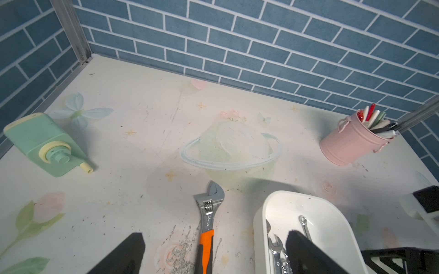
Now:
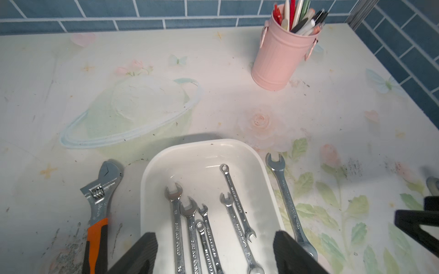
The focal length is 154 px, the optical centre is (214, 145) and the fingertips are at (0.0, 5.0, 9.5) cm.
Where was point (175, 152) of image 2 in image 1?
[282, 196]
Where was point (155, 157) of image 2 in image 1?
[270, 195]
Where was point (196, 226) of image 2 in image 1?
[282, 264]
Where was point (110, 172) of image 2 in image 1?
[218, 192]
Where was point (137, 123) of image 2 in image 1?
[235, 158]
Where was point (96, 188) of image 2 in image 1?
[207, 201]
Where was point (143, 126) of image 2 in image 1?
[238, 163]
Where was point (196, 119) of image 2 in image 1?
[278, 170]
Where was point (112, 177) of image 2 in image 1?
[219, 197]
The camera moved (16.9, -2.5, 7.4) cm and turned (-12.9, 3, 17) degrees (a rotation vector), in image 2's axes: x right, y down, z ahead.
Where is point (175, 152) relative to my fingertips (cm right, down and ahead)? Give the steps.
Same point in image 1: (282, 196)
Lens distortion: small
Without the rotation = (282, 196) rotated by (12.9, -3, -17) degrees = (277, 140)
Shift in x = 277 - 175 = 102 px
Pixels from centre = 277 - 214 = 63 px
Depth = (focal length × move right - pixels from centre × move ahead) / shift = (154 × 16.9 - 63 × 7.4) / 102 = (2602.6 - 466.2) / 102 = 2136.4 / 102 = 20.9 cm
Right of the camera = (x - centre x) × depth / focal length = (175 - 214) × 20.9 / 154 = -5.3 cm
Down from the camera = (y - centre y) × depth / focal length = (152 - 145) × 20.9 / 154 = 0.9 cm
Offset = (right, down, depth) - fingertips = (-5.3, 0.9, 20.9) - (0.0, 5.0, 9.5) = (-5.3, -4.1, 11.4) cm
Is that point where the fingertips would close? no
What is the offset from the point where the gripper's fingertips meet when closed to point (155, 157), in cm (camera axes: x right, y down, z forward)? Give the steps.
Same point in image 1: (270, 195)
Lens distortion: small
Without the rotation = (270, 195) rotated by (12.9, -3, -17) degrees = (266, 142)
Shift in x = 266 - 155 = 111 px
Pixels from centre = 266 - 214 = 52 px
Depth = (focal length × move right - pixels from centre × move ahead) / shift = (154 × 16.9 - 52 × 7.4) / 111 = (2602.6 - 384.8) / 111 = 2217.8 / 111 = 20.0 cm
Right of the camera ≈ -7.7 cm
Down from the camera ≈ 1.4 cm
Offset = (right, down, depth) - fingertips = (-7.7, 1.4, 20.0) - (0.0, 5.0, 9.5) = (-7.7, -3.6, 10.5) cm
Is that point where the fingertips would close? no
